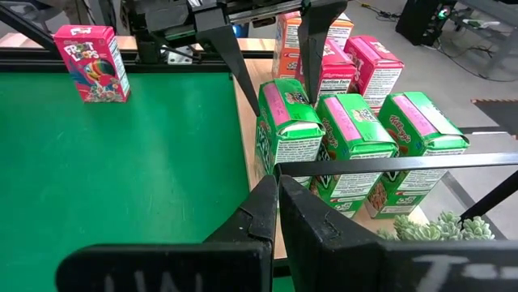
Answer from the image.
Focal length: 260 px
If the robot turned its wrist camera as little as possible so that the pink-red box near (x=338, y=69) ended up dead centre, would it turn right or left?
right
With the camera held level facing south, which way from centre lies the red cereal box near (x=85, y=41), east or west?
east
